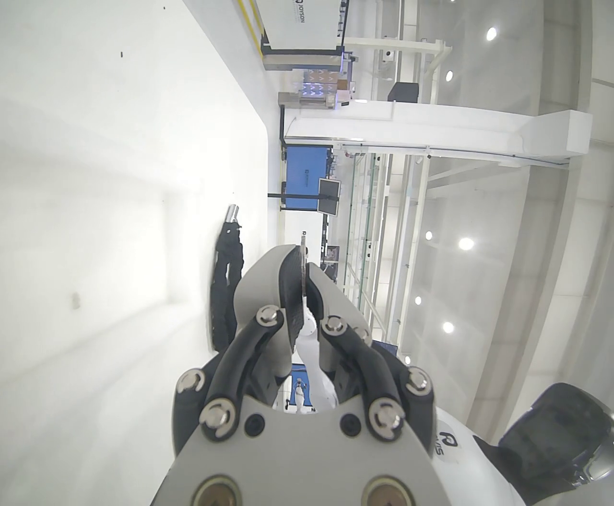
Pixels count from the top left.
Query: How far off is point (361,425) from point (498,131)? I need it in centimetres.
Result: 530.8 centimetres
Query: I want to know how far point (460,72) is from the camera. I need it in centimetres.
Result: 419.8 centimetres
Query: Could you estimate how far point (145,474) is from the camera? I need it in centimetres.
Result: 24.5 centimetres
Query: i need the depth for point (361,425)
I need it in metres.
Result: 0.058 metres
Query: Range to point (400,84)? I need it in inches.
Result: 148.9 inches
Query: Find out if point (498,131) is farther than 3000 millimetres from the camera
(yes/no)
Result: yes
